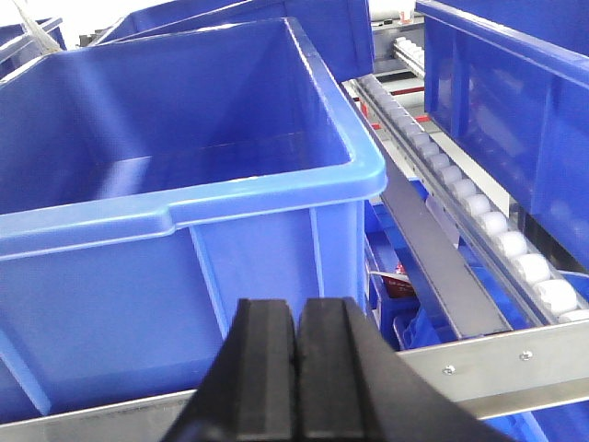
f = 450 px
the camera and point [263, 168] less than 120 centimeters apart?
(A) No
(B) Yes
(B) Yes
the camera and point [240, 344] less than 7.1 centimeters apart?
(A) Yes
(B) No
(B) No
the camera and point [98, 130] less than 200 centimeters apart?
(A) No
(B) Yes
(B) Yes
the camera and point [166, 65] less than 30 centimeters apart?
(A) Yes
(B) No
(B) No
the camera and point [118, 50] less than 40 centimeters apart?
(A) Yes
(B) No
(B) No
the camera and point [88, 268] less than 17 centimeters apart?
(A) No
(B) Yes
(A) No
